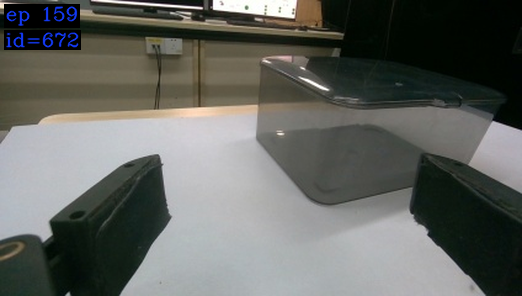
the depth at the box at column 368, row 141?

It's roughly 0.224 m from the lens.

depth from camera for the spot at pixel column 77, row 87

The spot at pixel column 77, row 87 sits about 1.237 m away.

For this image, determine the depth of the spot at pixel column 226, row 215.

It's 0.225 m away.

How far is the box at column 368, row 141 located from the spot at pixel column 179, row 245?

I'd say 0.171 m.

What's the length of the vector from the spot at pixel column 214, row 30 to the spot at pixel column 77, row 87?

Around 0.699 m.

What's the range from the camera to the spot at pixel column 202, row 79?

Maybe 1.496 m.

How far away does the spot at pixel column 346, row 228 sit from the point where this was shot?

Roughly 0.225 m.

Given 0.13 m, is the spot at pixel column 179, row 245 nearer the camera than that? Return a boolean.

False

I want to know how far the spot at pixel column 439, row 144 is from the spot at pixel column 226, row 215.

Somewhere around 0.223 m.

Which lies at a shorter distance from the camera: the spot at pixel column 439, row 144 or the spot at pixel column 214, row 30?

Closer: the spot at pixel column 439, row 144

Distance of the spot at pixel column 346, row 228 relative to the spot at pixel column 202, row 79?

Roughly 1.408 m.

